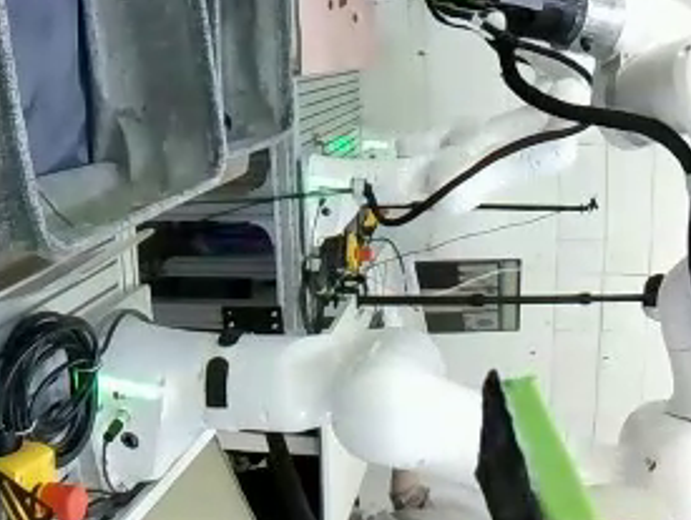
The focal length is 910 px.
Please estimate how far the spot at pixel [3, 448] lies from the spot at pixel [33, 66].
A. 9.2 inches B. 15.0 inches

B. 15.0 inches

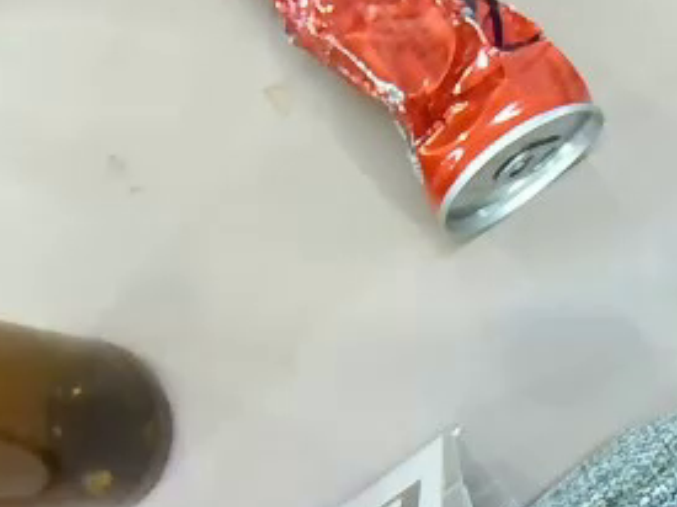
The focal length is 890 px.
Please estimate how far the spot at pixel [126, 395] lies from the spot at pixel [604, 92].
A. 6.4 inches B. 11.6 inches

A. 6.4 inches

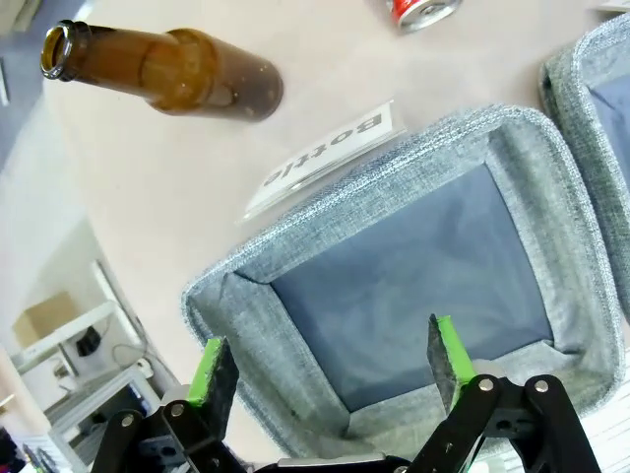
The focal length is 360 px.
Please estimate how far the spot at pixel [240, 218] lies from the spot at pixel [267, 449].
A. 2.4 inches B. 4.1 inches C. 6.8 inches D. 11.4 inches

D. 11.4 inches

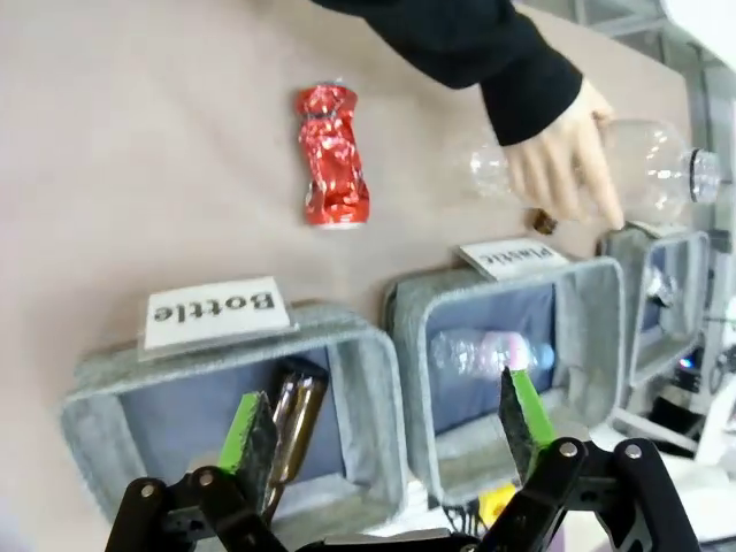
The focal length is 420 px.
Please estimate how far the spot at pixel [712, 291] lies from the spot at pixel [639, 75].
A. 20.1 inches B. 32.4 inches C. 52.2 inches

C. 52.2 inches

